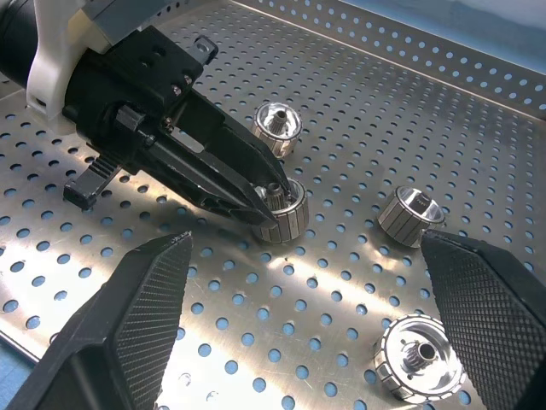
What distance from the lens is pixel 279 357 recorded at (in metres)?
0.176

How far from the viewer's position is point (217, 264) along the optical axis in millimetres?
202

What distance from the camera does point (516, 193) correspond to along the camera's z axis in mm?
289

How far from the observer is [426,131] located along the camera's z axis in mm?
329

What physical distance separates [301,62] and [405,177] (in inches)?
6.99

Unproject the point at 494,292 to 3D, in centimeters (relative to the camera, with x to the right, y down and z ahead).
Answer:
(4.8, 1.8, 7.0)

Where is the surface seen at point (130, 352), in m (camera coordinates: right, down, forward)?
(-0.026, 0.028, 0.063)

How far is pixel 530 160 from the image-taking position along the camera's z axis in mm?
320

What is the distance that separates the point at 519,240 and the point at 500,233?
14mm

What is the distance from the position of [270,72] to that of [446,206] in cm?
21.4

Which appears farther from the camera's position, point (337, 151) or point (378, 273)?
point (337, 151)

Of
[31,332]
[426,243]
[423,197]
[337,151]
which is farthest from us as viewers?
[337,151]

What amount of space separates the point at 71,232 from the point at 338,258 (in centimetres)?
16.7

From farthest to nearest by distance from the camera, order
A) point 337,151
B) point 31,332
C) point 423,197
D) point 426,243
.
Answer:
point 337,151 > point 423,197 > point 31,332 > point 426,243

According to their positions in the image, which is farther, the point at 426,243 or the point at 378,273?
the point at 378,273

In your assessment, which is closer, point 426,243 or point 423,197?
point 426,243

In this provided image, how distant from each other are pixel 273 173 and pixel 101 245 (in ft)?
0.361

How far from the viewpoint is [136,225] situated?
0.208m

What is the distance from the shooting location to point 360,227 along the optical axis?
0.241 metres

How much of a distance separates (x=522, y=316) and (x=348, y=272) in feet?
0.516

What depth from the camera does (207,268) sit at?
7.86 inches

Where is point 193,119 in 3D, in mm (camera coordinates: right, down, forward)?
(-40, -46, 181)

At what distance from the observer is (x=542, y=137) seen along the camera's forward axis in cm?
34.6
